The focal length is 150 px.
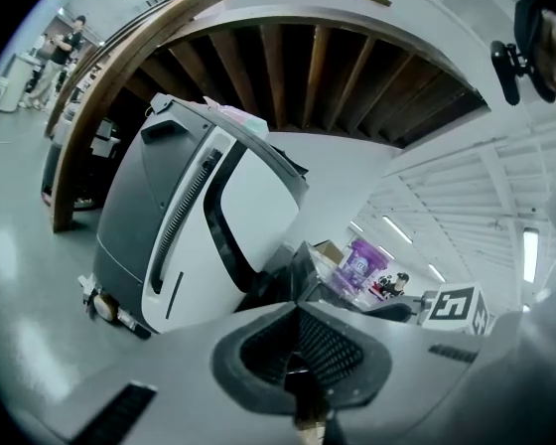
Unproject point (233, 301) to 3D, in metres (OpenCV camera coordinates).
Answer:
(-0.170, 0.293, 0.512)

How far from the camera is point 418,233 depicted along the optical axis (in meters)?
3.014

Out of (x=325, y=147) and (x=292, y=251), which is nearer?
(x=292, y=251)

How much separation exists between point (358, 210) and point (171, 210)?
1936mm

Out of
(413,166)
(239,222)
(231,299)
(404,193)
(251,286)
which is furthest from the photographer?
(404,193)

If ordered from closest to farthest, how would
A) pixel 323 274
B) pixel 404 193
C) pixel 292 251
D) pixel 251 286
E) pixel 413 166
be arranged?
pixel 323 274 → pixel 251 286 → pixel 292 251 → pixel 413 166 → pixel 404 193

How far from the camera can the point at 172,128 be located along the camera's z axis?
0.344 meters

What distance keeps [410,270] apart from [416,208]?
139.16 inches

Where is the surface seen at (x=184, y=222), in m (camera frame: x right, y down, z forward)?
(-0.270, 0.000, 0.400)

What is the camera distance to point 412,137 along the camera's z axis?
126.3 cm

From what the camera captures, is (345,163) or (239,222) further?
(345,163)

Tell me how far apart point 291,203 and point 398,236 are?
504.5 cm

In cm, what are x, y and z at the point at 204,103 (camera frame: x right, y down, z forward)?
(-29.7, -46.2, 47.6)

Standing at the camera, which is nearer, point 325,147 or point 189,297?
point 189,297

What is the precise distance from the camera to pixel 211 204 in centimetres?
40.8

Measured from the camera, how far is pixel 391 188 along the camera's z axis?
2.592 meters

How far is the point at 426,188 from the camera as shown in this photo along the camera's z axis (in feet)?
5.834

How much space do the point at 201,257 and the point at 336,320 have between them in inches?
17.46

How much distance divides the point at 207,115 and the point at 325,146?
1.576 metres

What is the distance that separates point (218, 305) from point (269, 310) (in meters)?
0.501

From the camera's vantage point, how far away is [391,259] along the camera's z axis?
475.6 cm

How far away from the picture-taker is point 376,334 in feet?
0.177

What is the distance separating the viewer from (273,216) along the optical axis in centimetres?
47.2
